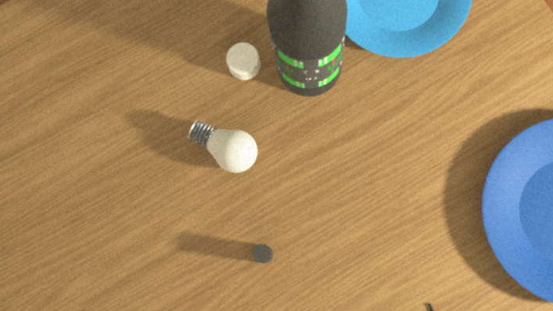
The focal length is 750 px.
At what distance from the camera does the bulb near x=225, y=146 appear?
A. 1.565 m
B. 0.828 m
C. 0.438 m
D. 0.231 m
B
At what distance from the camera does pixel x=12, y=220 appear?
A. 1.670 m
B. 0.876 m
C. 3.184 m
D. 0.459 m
B
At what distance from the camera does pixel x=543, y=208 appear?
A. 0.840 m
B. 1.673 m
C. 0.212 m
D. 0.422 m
A
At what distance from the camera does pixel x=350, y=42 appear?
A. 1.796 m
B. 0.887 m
B
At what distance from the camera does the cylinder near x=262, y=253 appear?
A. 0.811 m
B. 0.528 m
A
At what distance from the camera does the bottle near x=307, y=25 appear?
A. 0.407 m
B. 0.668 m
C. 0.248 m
B
